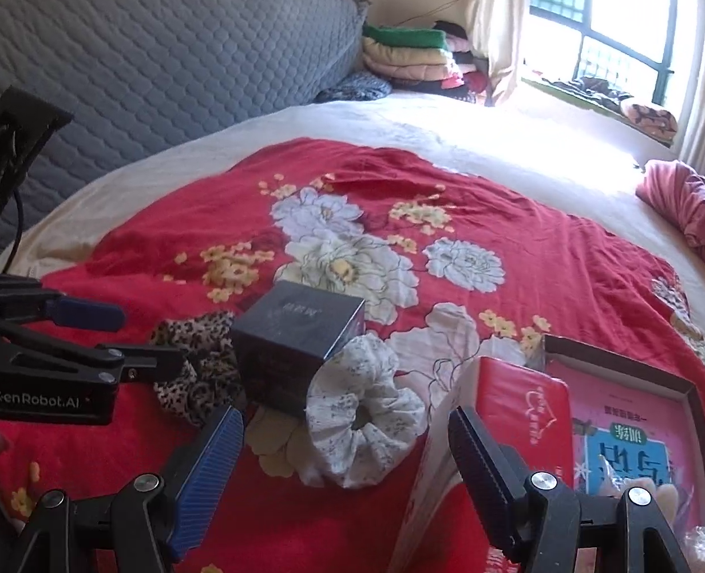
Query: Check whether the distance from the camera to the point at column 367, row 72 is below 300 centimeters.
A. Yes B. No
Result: A
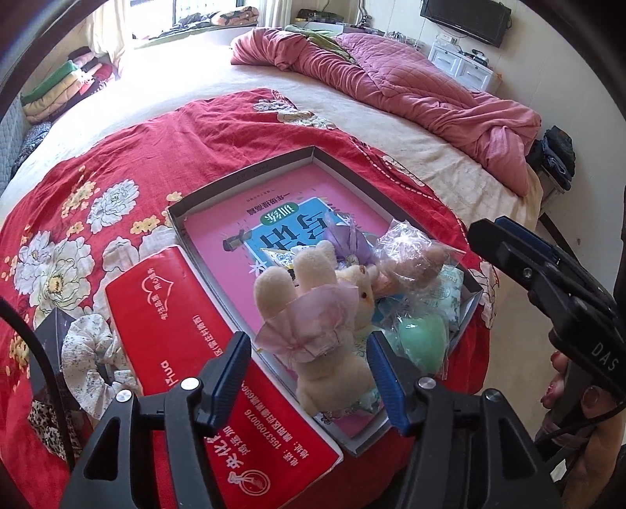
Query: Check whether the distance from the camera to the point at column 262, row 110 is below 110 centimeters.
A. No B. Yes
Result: B
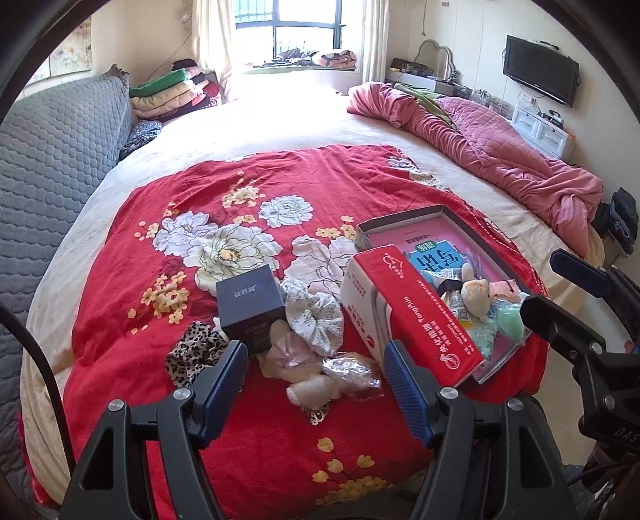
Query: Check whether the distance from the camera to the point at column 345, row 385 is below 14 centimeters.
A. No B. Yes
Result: A
